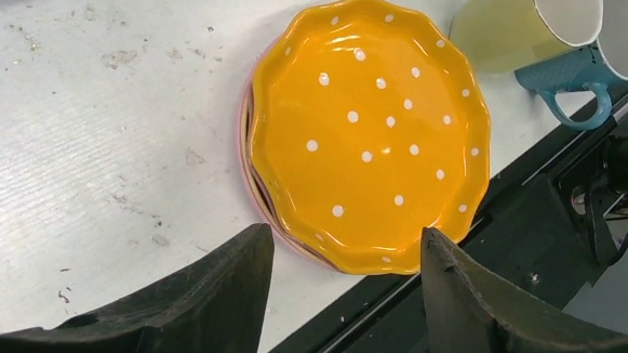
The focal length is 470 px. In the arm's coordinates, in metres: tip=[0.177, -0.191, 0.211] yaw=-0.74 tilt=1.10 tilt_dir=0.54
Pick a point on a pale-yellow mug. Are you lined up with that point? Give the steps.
Pale-yellow mug: pixel (531, 17)
Spot straight below the gripper: (210, 238)
Gap right in the image: about 0.199 m
Gap up in the image: about 0.164 m
Image right, in the arm's axes = (cos(yaw), sin(yaw)) = (cos(-0.74), sin(-0.74)) = (0.738, -0.674)
Image up, in the arm's axes = (-sin(yaw), cos(yaw)) = (0.674, 0.738)
Move = gap right * image right + gap up * image up = 0.199 * (0.738, -0.674) + 0.164 * (0.674, 0.738) = (0.257, -0.013) m
Target = tip + move = (0.177, -0.191) + (0.257, -0.013) = (0.434, -0.204) m
Length of the move = sqrt(0.257^2 + (-0.013)^2) = 0.257 m
Lined up (within 0.02 m)? 0.257 >= 0.02, so no
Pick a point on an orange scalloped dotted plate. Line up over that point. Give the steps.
Orange scalloped dotted plate: pixel (369, 132)
Spot straight below the gripper: (210, 238)
Gap right in the image: about 0.095 m
Gap up in the image: about 0.076 m
Image right, in the arm's axes = (cos(yaw), sin(yaw)) = (cos(-0.74), sin(-0.74)) = (0.738, -0.674)
Image up, in the arm's axes = (-sin(yaw), cos(yaw)) = (0.674, 0.738)
Move = gap right * image right + gap up * image up = 0.095 * (0.738, -0.674) + 0.076 * (0.674, 0.738) = (0.121, -0.008) m
Target = tip + move = (0.177, -0.191) + (0.121, -0.008) = (0.298, -0.199) m
Length of the move = sqrt(0.121^2 + (-0.008)^2) = 0.121 m
Lined up before the move (within 0.02 m)? 0.121 >= 0.02, so no
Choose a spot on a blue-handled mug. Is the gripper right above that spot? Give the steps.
Blue-handled mug: pixel (608, 62)
Spot straight below the gripper: (210, 238)
Gap right in the image: about 0.320 m
Gap up in the image: about 0.162 m
Image right, in the arm's axes = (cos(yaw), sin(yaw)) = (cos(-0.74), sin(-0.74)) = (0.738, -0.674)
Image up, in the arm's axes = (-sin(yaw), cos(yaw)) = (0.674, 0.738)
Move = gap right * image right + gap up * image up = 0.320 * (0.738, -0.674) + 0.162 * (0.674, 0.738) = (0.345, -0.096) m
Target = tip + move = (0.177, -0.191) + (0.345, -0.096) = (0.522, -0.287) m
Length of the move = sqrt(0.345^2 + (-0.096)^2) = 0.358 m
Lined up (within 0.02 m)? 0.358 >= 0.02, so no
